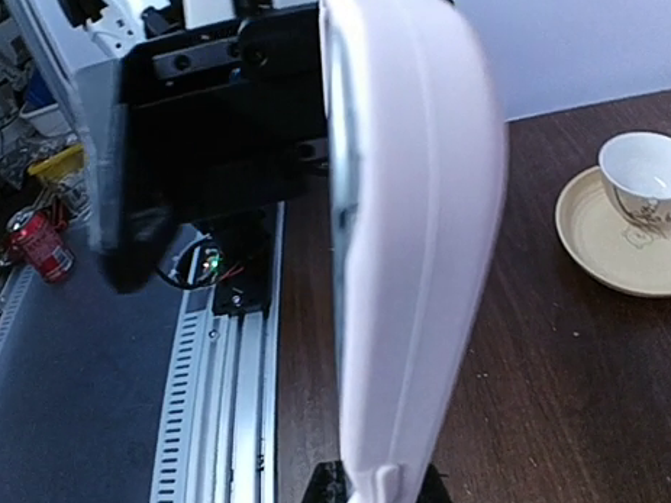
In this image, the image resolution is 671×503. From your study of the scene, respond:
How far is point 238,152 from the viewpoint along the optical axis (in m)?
0.171

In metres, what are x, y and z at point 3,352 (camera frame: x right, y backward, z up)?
(-0.499, -0.614, -0.156)

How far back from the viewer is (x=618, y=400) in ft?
1.157

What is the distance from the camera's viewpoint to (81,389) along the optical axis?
1.727ft

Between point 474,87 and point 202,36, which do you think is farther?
point 202,36

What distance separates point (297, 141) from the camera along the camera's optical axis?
17.3cm

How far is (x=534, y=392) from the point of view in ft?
1.267

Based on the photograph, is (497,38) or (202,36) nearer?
(202,36)

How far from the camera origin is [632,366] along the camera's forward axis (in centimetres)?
36.9

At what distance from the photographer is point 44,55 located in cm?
60.8

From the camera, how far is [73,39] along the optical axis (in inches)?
23.67

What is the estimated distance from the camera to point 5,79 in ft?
3.531

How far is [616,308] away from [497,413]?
157 millimetres

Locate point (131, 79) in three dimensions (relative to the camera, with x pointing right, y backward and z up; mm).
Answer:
(-71, -151, 58)

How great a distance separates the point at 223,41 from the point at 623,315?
16.47 inches

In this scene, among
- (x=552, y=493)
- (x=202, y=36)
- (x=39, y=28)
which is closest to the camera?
(x=202, y=36)

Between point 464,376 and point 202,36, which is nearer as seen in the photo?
point 202,36

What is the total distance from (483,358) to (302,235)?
0.282m

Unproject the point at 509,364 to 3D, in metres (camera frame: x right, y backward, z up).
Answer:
(0.153, -0.412, -0.102)

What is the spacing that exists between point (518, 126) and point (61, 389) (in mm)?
705

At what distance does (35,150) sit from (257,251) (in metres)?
0.667

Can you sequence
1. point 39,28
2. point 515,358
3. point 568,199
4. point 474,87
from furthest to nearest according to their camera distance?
point 39,28 > point 568,199 > point 515,358 > point 474,87

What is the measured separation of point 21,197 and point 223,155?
0.962m
